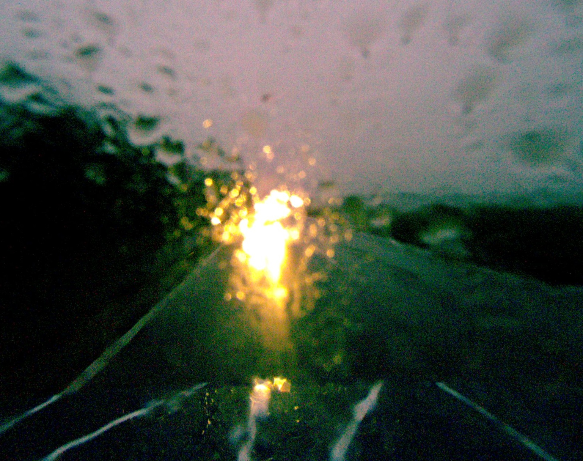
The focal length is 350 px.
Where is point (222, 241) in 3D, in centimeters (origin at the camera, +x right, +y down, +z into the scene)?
(-343, 52, 1681)

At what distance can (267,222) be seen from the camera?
27.9 meters

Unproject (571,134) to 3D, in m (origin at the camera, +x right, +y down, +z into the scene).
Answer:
(1.46, -0.51, 1.90)

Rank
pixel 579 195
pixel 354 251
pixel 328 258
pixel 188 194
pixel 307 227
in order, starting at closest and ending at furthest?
pixel 579 195, pixel 328 258, pixel 354 251, pixel 307 227, pixel 188 194

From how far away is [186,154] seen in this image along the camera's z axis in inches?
1332

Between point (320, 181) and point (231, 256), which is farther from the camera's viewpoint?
point (231, 256)

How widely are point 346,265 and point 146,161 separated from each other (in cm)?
1773

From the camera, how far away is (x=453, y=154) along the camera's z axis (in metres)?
2.45

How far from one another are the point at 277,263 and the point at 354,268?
2.12m

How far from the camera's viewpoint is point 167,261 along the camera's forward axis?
443 inches

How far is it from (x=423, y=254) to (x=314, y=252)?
372 centimetres

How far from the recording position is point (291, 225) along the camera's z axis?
2598 centimetres

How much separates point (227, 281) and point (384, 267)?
4124 millimetres

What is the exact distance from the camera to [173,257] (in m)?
12.5

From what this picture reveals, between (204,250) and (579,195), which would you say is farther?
(204,250)

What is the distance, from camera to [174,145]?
105 feet

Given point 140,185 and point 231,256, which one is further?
point 140,185

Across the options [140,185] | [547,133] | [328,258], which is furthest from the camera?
[140,185]

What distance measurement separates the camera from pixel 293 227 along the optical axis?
23.9 meters

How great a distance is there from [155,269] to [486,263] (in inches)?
376

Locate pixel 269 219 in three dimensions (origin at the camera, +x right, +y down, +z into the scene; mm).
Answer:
(-1905, -874, 27812)

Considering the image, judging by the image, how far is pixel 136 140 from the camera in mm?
17761

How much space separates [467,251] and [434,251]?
1181mm
